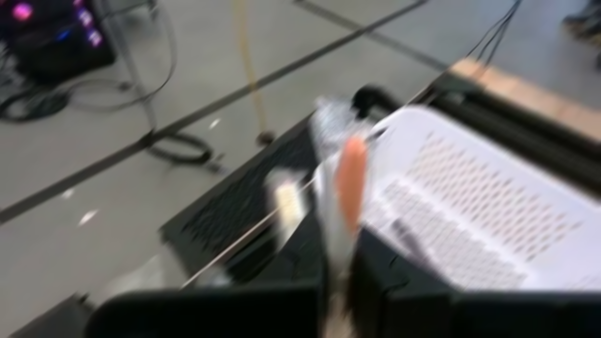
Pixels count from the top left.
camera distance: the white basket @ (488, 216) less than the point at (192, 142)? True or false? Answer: true
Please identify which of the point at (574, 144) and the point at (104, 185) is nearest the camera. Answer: the point at (574, 144)
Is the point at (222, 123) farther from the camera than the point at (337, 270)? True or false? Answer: true
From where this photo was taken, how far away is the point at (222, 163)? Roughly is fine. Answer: 1.4 m
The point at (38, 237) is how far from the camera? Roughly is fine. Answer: 1.2 m
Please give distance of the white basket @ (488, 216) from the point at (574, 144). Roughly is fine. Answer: 0.2 m
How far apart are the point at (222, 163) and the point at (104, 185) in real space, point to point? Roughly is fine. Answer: 0.5 m
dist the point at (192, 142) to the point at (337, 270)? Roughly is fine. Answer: 1.3 m
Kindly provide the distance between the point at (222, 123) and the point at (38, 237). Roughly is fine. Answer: 0.9 m
